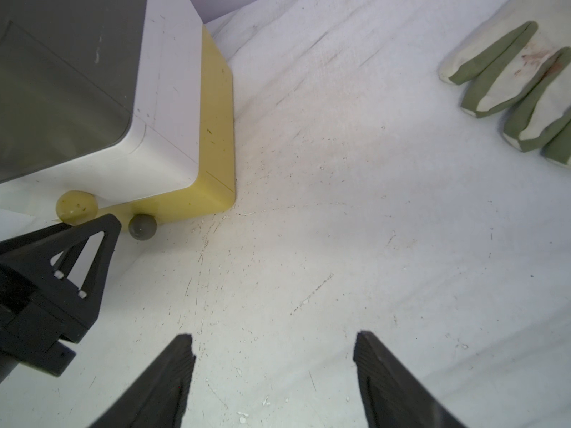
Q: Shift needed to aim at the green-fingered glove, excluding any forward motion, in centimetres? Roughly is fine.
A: 23 to the right / 10 up
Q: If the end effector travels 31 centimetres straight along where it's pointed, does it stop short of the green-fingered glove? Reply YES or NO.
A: NO
